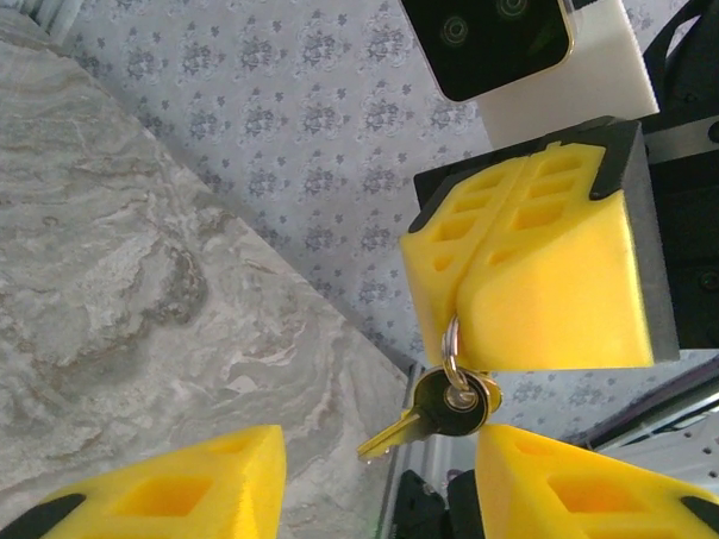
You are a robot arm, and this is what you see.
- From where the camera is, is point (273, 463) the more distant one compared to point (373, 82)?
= no
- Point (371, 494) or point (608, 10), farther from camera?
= point (371, 494)
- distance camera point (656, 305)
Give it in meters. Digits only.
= 0.096
